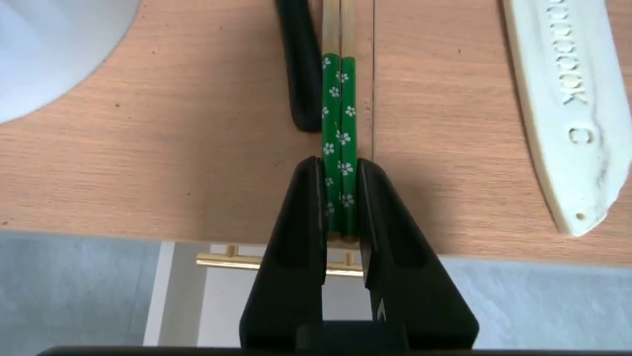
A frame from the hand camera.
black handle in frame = yes
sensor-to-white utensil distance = 15.8 cm
